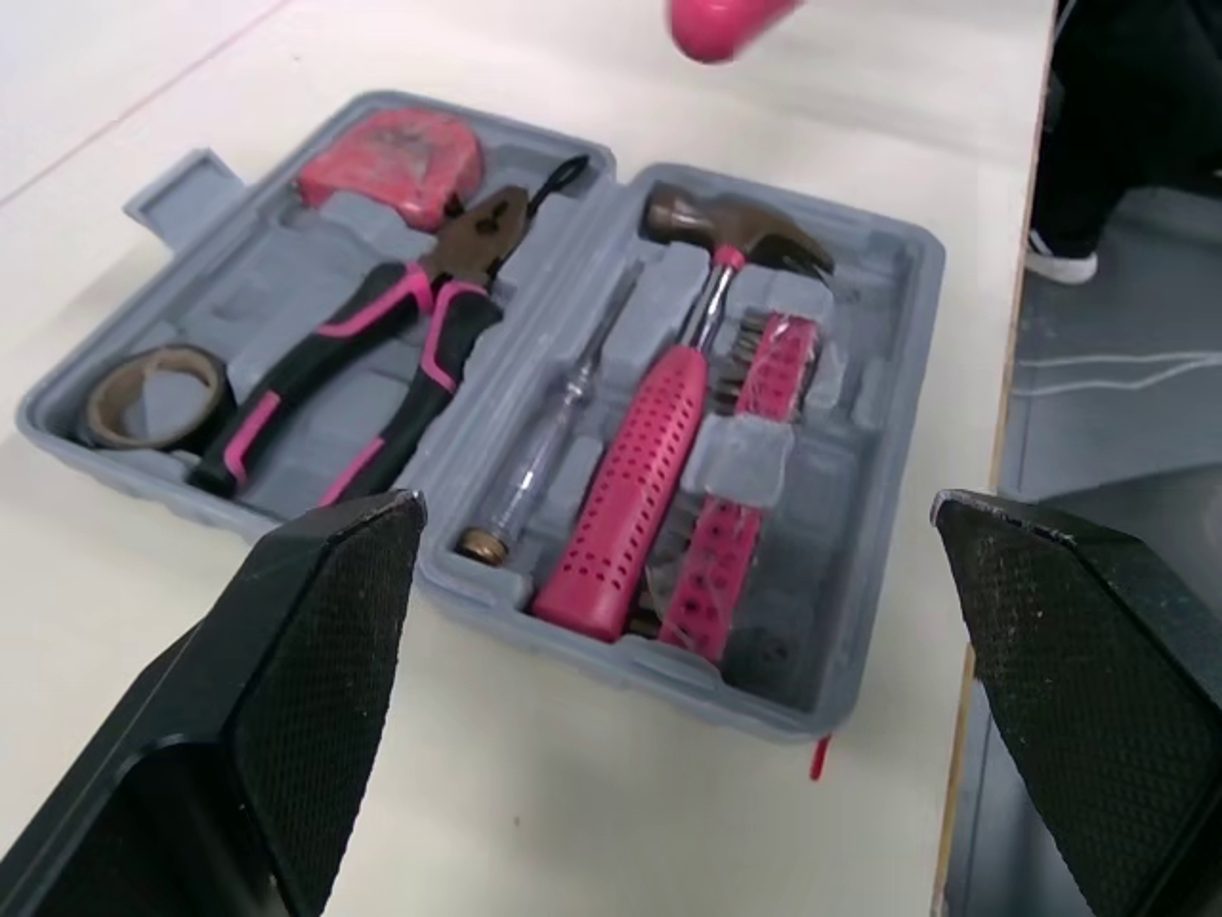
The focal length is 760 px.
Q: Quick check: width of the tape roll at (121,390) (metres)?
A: 0.043 metres
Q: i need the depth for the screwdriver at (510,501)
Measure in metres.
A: 0.218 metres
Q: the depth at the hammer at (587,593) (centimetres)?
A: 19.7 centimetres
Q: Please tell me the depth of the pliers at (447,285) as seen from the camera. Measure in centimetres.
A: 25.8 centimetres
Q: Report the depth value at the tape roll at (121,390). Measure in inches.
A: 9.3 inches
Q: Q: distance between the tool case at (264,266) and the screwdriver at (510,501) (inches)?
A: 5.5 inches
